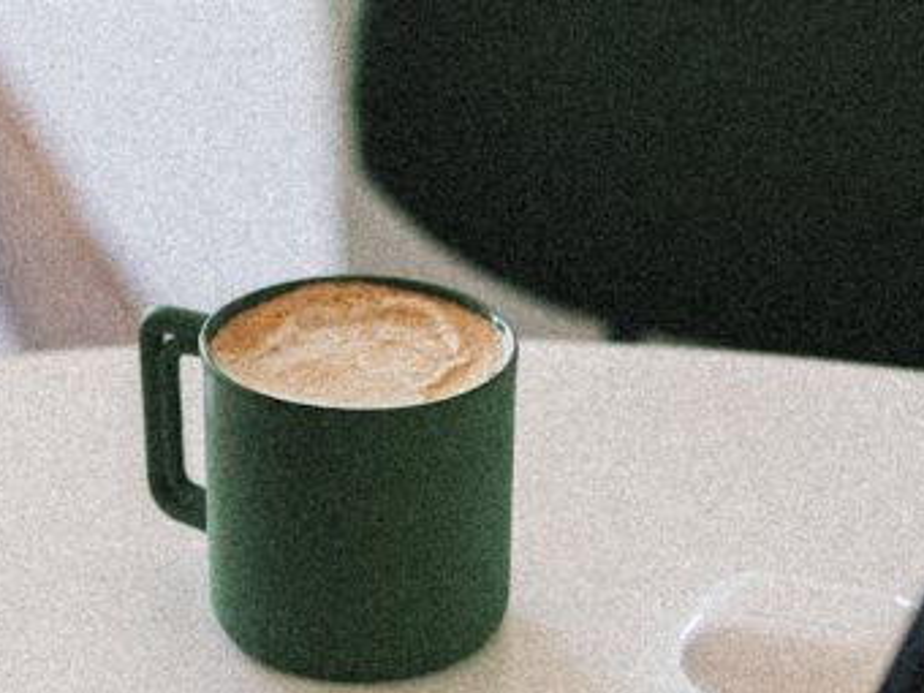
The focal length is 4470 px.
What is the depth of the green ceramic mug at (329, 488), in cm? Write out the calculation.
Endpoints: (331, 276), (334, 684)
Real span ~ 10.4 cm
Span in the image = sqrt((334 - 331)**2 + (684 - 276)**2) = 408 px
Distance = focal length * real span / span in the image = 4470 * 10.4 / 408 = 113.9 cm
